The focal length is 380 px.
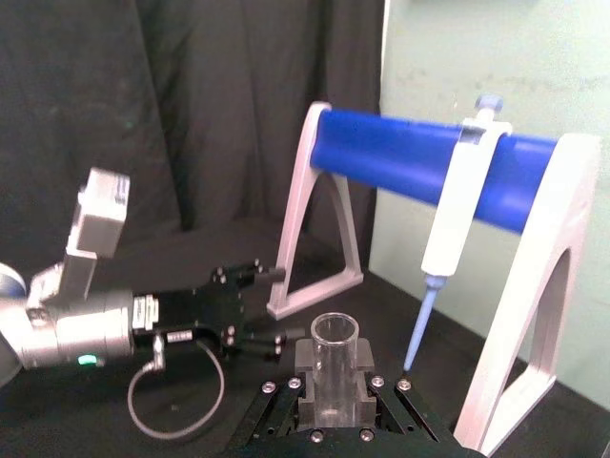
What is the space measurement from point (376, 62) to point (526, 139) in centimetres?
63.1

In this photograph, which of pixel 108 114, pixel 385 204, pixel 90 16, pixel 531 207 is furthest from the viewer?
pixel 385 204

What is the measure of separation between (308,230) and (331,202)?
0.09 metres

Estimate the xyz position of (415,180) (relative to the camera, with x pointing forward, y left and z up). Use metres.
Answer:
(0.347, -0.103, 0.045)

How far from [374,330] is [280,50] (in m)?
0.56

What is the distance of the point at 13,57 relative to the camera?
53.1 cm

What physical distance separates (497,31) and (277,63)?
40.1 cm

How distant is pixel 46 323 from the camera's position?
28.5cm

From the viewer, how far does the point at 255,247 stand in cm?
72.2

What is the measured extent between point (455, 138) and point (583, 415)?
309mm

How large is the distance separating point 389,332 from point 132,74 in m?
0.57

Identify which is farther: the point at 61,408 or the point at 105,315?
the point at 61,408

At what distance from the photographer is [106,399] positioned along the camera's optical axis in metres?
0.39

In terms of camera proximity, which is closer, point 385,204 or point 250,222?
point 250,222

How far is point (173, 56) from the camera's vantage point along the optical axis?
2.152 feet

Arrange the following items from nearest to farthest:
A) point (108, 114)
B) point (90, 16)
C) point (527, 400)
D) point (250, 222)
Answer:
point (527, 400), point (90, 16), point (108, 114), point (250, 222)

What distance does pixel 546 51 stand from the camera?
0.59m

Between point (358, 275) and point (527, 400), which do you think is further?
point (358, 275)

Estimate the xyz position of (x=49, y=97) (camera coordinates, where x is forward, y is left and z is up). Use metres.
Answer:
(0.568, 0.390, 0.202)

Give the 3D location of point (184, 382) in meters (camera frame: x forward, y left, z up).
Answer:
(0.412, 0.132, -0.168)

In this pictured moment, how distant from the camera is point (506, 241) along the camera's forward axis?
2.419 ft

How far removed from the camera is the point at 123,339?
0.31m

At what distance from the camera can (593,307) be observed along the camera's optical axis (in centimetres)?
64.2
